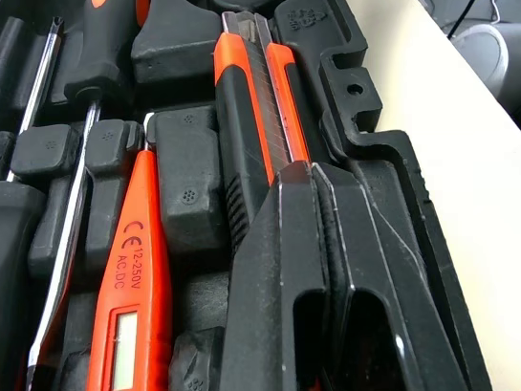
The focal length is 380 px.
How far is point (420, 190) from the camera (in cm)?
10.1
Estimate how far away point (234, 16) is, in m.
0.15
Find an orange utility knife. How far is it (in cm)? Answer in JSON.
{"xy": [261, 130], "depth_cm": 11.7}
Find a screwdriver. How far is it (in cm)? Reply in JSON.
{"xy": [131, 337], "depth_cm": 9.0}
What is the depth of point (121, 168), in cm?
12.0
